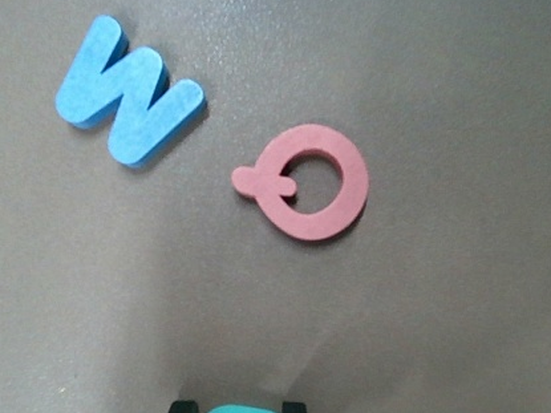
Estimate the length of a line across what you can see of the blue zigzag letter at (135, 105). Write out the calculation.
Physical span ≈ 3.6 cm
Opposite edges: (75, 58), (173, 135)
Span in pixels = √((173 − 75)² + (135 − 58)²) = 125 px
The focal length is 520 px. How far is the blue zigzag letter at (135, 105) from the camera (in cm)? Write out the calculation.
Depth = focal length × physical span ÷ span in pixels = 520 × 3.6 ÷ 125 = 15.0 cm
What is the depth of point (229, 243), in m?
0.15
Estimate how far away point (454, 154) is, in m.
0.15
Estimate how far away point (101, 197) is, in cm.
15.5
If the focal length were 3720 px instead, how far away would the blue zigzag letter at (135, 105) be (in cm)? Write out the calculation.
Depth = focal length × physical span ÷ span in pixels = 3720 × 3.6 ÷ 125 = 107.1 cm
